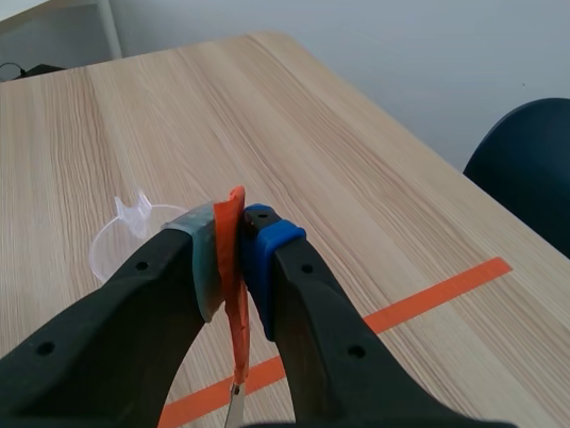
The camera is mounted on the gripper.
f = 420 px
Camera distance of the spot at pixel (325,221)? I need it in cm. Roughly is fine.
Around 47 centimeters.
Find an orange-red tag and give the pixel.
(237,276)
Is the distance from the camera to the spot at pixel (345,148) greater than the distance to the spot at pixel (319,411)?
yes
